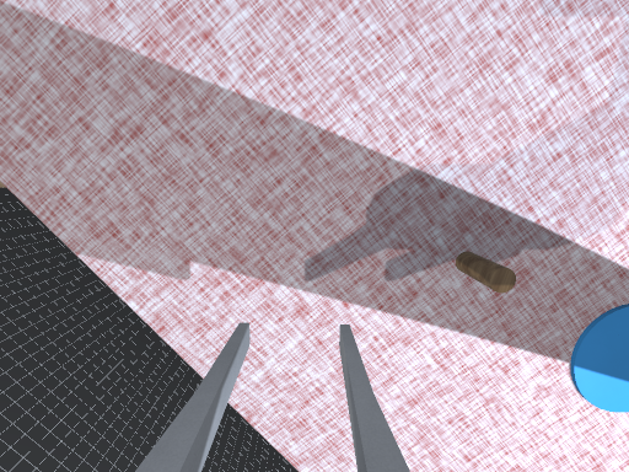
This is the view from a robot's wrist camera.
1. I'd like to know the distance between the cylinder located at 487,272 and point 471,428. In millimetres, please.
Approximately 165 millimetres.
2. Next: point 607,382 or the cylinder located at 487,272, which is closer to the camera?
The cylinder located at 487,272 sits closer.
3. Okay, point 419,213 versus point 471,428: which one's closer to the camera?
Point 419,213 is the nearer one.
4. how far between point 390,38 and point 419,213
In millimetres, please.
Looks like 126 millimetres.
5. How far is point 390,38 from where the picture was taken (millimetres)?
It's about 216 millimetres away.
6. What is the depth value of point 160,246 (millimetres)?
Its depth is about 237 millimetres.
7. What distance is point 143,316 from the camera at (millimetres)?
I'd estimate 247 millimetres.
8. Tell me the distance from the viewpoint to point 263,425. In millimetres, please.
Depth: 268 millimetres.
